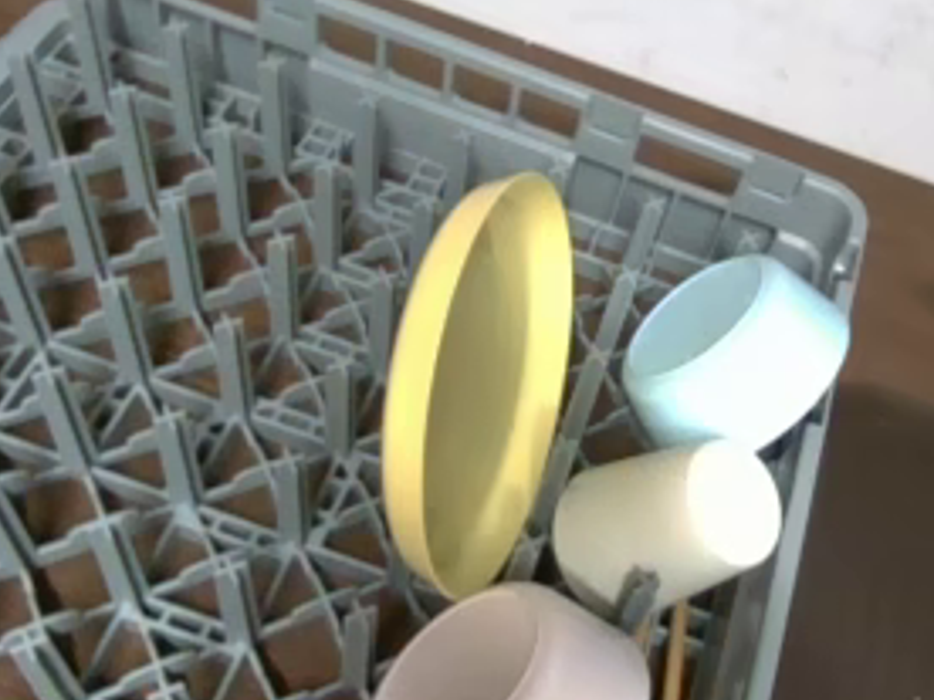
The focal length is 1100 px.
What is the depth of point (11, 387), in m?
0.539
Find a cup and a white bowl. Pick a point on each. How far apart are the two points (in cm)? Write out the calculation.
Cup: at (512, 698), depth ≈ 39.8 cm
White bowl: at (739, 350), depth ≈ 50.4 cm
Gap across the image ≈ 16.4 cm
Depth gap = 50.4 − 39.8 = 10.6 cm
Total distance = √(gap across the image² + depth gap²) = √(16.4² + 10.6²) = 19.5 cm
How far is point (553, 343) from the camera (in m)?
0.540
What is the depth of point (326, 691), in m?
0.492
